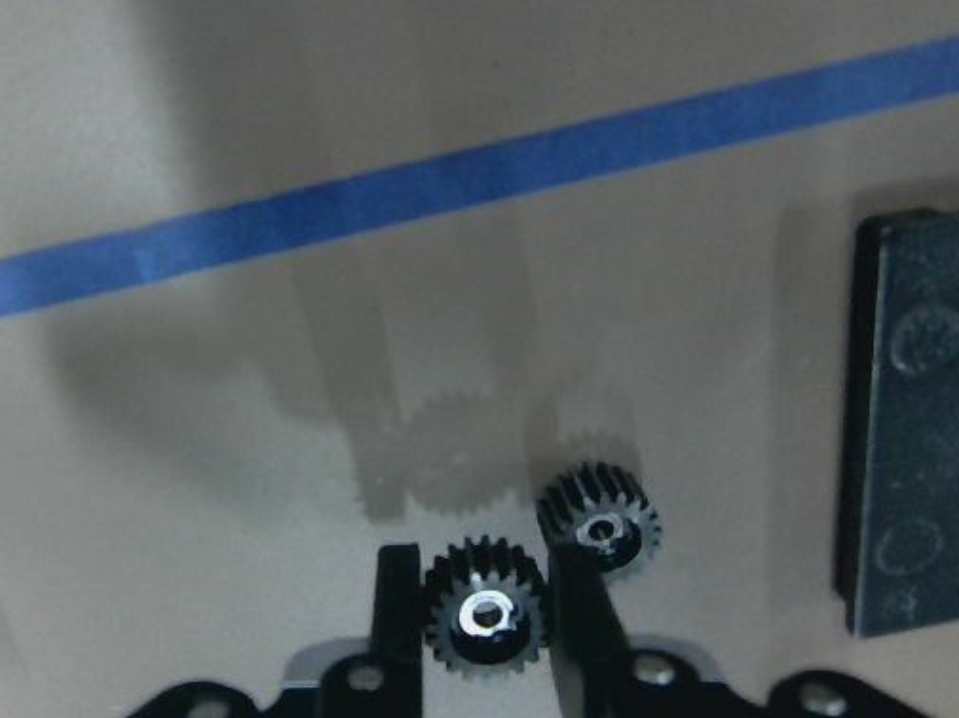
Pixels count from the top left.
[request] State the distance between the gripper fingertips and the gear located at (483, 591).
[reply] 0.4 inches, roughly.
